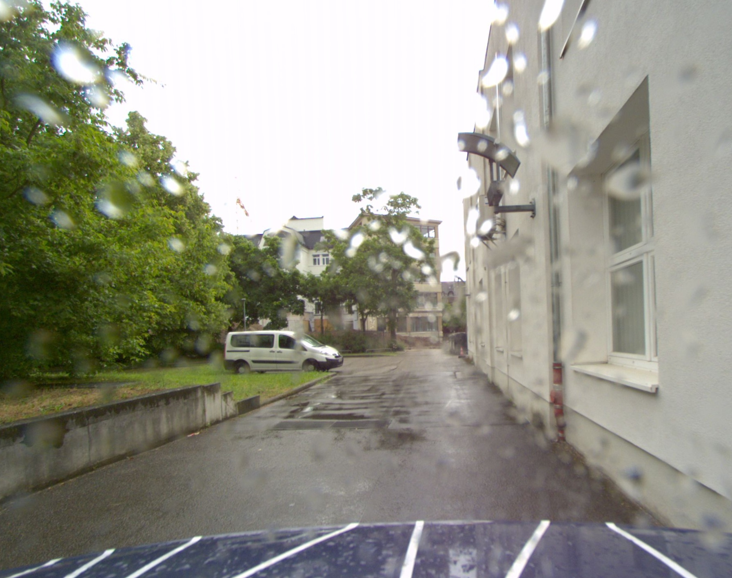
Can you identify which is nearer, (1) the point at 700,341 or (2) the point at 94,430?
(1) the point at 700,341

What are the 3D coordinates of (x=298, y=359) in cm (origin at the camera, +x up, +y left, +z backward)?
(-293, 261, -1552)

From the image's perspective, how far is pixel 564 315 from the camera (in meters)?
4.21

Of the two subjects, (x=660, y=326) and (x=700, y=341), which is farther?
(x=660, y=326)

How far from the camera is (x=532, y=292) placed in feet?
17.3

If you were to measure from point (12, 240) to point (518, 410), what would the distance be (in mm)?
8359

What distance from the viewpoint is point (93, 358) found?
8595mm

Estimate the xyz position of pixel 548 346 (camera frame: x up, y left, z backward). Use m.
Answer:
(-0.74, -2.42, -4.54)

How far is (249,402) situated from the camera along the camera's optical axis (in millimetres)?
9186

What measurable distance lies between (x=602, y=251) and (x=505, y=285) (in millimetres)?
3611

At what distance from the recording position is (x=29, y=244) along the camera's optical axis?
6.43 metres

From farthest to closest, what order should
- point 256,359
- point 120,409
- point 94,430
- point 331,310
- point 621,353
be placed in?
point 331,310, point 256,359, point 120,409, point 94,430, point 621,353

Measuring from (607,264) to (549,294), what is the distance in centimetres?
83

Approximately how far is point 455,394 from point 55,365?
8790 mm

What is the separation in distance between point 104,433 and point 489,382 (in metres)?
8.48

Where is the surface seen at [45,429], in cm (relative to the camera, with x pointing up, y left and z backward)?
(-160, 351, -458)

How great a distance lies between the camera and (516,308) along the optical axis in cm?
724

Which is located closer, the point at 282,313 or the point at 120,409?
the point at 120,409

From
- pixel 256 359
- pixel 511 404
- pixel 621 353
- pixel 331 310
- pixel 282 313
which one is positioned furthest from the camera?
pixel 331 310

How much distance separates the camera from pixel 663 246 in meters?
2.25

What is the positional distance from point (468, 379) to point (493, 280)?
403 centimetres

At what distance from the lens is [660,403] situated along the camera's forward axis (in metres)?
2.19

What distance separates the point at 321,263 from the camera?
6787 cm
